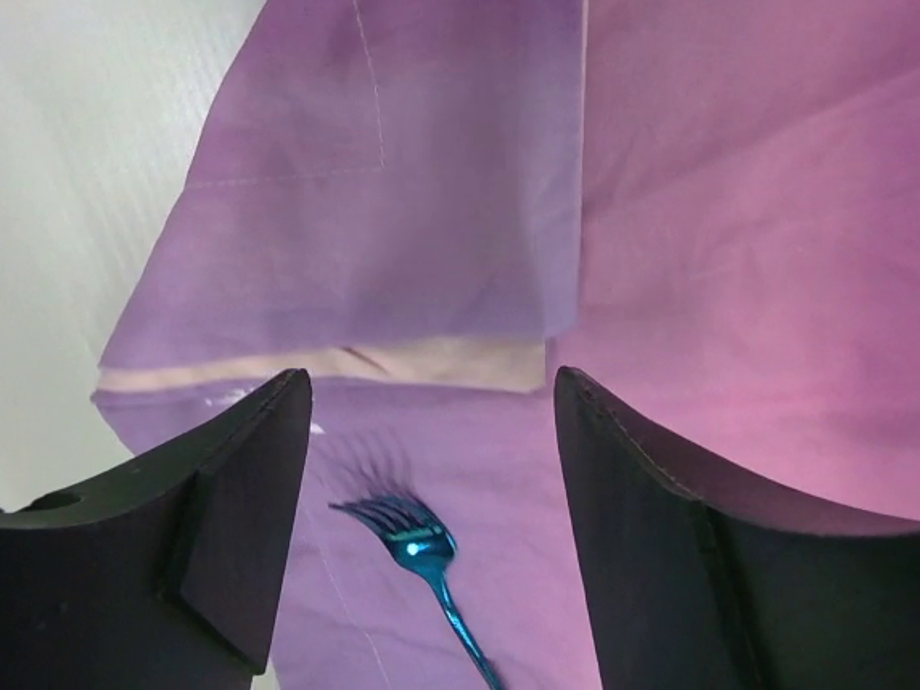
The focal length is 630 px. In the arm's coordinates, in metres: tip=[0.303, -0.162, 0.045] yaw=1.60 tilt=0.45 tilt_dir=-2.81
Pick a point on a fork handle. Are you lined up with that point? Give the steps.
Fork handle: at (441, 589)
Spot straight below the gripper: (445, 335)
Offset right in the picture ≈ -0.002 m
Offset up in the picture ≈ -0.105 m
Picture right, in the arm's axes = (cos(yaw), sin(yaw)) = (cos(1.60), sin(1.60)) = (-0.029, 1.000)
Picture up, in the arm's axes = (-sin(yaw), cos(yaw)) = (-1.000, -0.029)
Move = offset right × picture right + offset up × picture up = -0.002 × (-0.029, 1.000) + (-0.105) × (-1.000, -0.029) = (0.105, 0.001) m
New position = tip + move = (0.303, -0.162) + (0.105, 0.001) = (0.408, -0.161) m
Length of the move = √(0.105² + 0.001²) = 0.105 m
Lined up (within 0.02 m)? 0.105 ≥ 0.02, so no
